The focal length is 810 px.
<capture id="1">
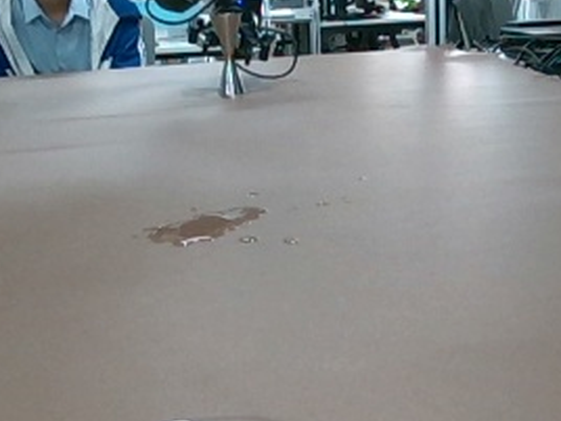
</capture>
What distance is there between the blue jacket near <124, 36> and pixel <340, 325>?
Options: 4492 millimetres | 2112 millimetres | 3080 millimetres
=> 2112 millimetres
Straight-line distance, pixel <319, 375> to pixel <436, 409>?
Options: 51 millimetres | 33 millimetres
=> 51 millimetres
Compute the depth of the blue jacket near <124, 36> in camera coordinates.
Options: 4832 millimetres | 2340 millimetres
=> 2340 millimetres
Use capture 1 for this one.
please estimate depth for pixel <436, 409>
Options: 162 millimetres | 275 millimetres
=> 275 millimetres
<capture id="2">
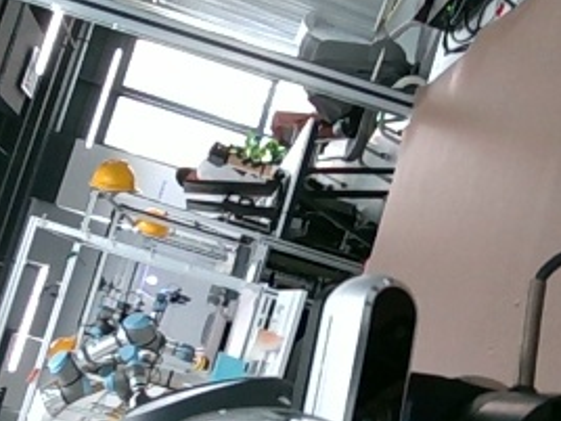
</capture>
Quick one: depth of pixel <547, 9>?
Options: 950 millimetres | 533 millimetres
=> 950 millimetres
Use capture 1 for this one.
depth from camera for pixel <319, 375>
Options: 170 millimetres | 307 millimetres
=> 307 millimetres
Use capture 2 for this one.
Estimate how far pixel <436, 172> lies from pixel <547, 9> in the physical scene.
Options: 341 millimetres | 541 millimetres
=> 341 millimetres
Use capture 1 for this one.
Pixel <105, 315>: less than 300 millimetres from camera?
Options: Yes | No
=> No
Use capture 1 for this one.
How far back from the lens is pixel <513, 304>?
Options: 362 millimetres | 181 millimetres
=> 362 millimetres
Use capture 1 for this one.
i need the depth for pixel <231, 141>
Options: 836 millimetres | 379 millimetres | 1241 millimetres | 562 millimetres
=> 836 millimetres
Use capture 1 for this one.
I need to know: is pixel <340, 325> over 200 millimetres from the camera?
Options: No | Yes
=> Yes
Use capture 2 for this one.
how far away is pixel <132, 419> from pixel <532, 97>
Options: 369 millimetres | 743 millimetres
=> 743 millimetres
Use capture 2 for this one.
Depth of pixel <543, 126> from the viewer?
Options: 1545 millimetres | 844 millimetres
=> 844 millimetres
